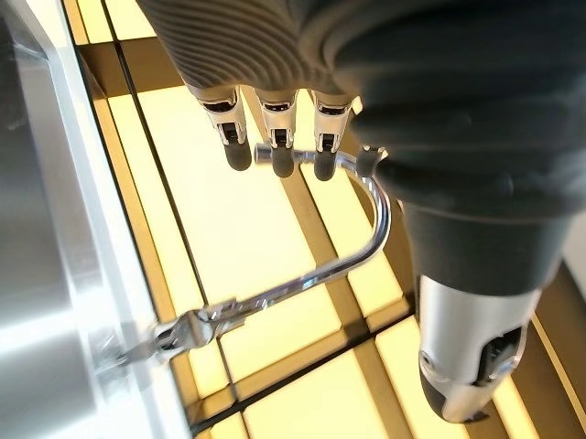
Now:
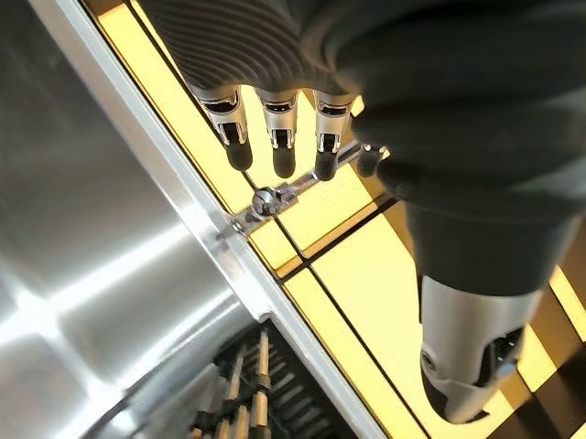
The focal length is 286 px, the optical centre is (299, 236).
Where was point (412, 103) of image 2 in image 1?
on the gripper
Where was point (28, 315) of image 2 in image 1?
out of view
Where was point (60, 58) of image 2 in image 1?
[25, 125]
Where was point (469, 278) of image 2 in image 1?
on the gripper
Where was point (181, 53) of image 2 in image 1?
on the gripper
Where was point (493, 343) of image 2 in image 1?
on the gripper
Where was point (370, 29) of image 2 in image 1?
on the gripper
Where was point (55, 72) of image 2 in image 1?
[11, 136]
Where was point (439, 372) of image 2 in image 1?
on the gripper
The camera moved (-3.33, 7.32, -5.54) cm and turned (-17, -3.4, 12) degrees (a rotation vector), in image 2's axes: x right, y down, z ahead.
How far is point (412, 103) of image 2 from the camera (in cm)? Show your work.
In image 1: it moves with the camera, so can't triangulate
Depth by eye ≈ 5.3 cm
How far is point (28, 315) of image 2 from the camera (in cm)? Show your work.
In image 1: out of view, so can't triangulate
Depth by eye ≈ 35.6 cm
